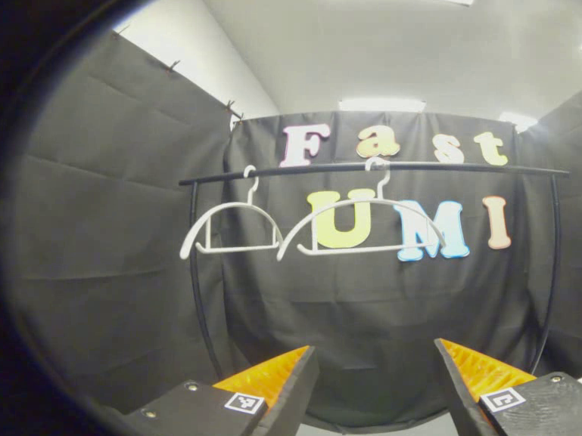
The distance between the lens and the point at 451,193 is 36 inches.
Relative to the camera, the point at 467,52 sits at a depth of 51 inches.
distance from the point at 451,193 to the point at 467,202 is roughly 4 inches
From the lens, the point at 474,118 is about 39 inches away.
